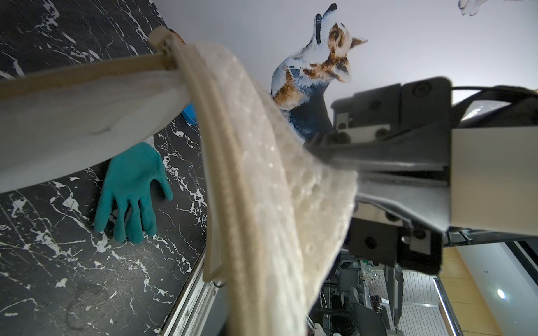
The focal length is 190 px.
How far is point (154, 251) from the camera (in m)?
0.370
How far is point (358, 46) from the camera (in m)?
0.474
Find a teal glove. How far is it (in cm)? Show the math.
Location: (135, 167)
Endpoints: (122, 241), (151, 146)
Size in the image = sqrt((151 - 122)^2 + (241 - 146)^2) = 99 px
Real size ≈ 17.4 cm
Distance = focal length * real size / size in the image = 190 * 17.4 / 99 = 33.4 cm
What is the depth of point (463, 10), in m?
0.390
